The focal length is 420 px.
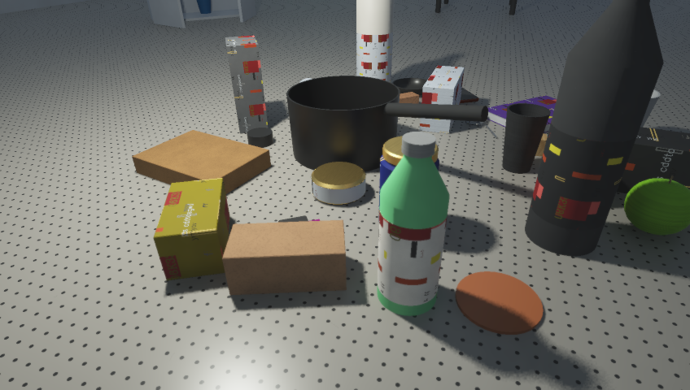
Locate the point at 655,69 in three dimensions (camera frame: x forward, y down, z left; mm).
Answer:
(414, -123, -304)

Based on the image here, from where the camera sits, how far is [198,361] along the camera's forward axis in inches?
15.90

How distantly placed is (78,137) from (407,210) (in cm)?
80.1

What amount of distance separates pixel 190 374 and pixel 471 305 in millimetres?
290

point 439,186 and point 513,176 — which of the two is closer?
point 439,186

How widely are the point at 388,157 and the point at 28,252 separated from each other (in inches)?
19.07

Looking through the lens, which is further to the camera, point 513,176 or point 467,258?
point 513,176

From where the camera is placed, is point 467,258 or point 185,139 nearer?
point 467,258

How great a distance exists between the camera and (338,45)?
1622 millimetres

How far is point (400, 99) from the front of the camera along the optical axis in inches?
38.43

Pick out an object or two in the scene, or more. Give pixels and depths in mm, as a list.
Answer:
- box (203, 160): 704 mm
- cup (523, 136): 674 mm

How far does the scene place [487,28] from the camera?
6.102 ft

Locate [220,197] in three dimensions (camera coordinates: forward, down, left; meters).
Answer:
(0.544, 0.004, 0.160)

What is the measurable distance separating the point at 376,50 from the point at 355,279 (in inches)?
26.16

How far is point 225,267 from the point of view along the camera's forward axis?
0.458 metres

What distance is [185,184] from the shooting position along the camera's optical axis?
0.571m

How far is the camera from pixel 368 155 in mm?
715

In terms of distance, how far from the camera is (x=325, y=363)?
40.0 cm
